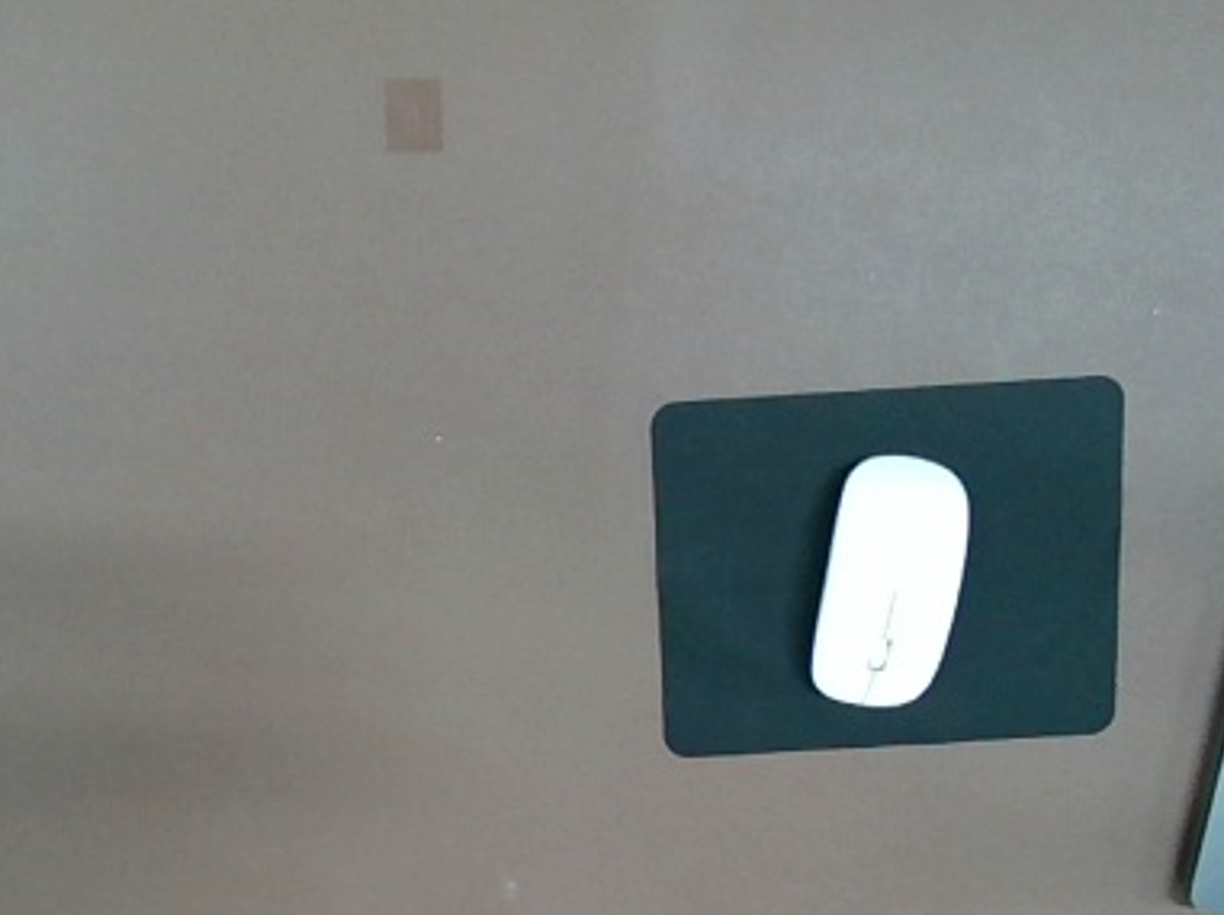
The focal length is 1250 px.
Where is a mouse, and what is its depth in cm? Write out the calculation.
Pixel: (901, 531)
Opposite edges: (867, 708), (918, 456)
Span in the image = √((918 - 867)² + (708 - 456)²) = 257 px
Physical span ≈ 11.3 cm
Depth = focal length · physical span / span in the image = 1250 · 11.3 / 257 = 55.0 cm
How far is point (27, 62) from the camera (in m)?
0.525
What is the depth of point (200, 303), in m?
0.543
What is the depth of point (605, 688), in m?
0.571
